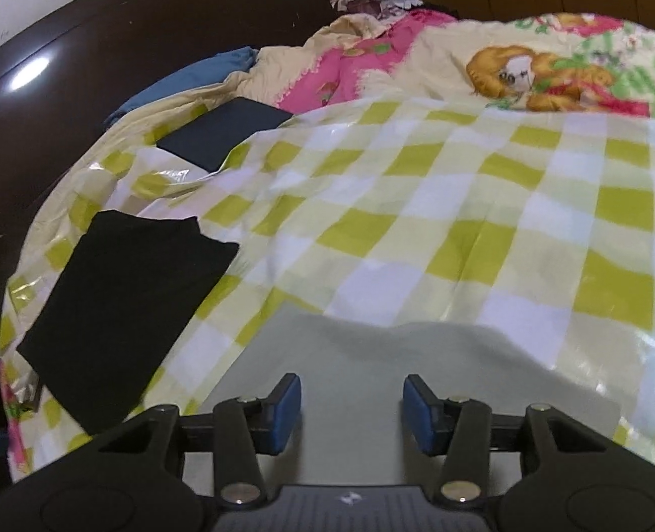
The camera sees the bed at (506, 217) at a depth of 0.252 m.
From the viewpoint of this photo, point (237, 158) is 0.564 m away.
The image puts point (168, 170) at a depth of 0.555 m.
